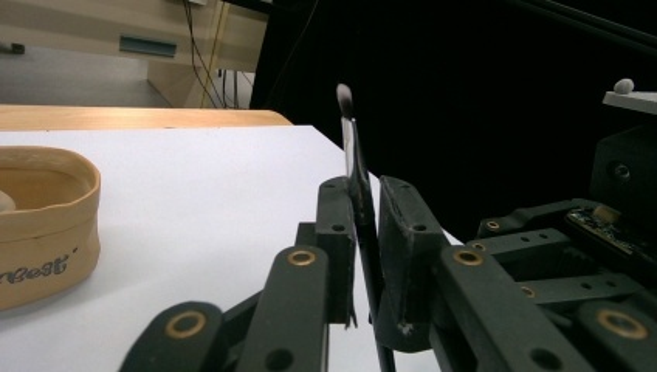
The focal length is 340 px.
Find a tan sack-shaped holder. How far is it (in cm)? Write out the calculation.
Position in the image: (48, 175)
Edge pixels: (50, 148), (50, 295)
Span in pixels = 295 - 148 = 147 px
True span ~ 9.5 cm
Depth = focal length * true span / span in pixels = 340 * 9.5 / 147 = 22.0 cm
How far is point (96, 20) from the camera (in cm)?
119.3
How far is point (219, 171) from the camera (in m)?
0.41
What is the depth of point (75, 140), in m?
0.35
